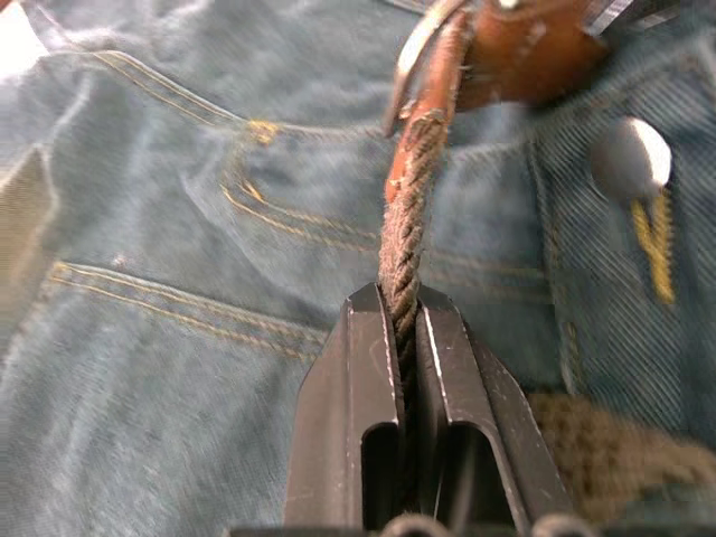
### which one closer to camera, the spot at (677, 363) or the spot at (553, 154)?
the spot at (677, 363)

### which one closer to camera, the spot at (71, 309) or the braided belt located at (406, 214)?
the braided belt located at (406, 214)

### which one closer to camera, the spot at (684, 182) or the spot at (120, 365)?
the spot at (684, 182)

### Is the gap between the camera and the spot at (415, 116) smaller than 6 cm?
no

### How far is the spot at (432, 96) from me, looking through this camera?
approximately 8.2 cm

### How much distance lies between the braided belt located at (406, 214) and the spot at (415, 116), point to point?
approximately 1.9 cm

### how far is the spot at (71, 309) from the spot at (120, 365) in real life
approximately 4.2 cm

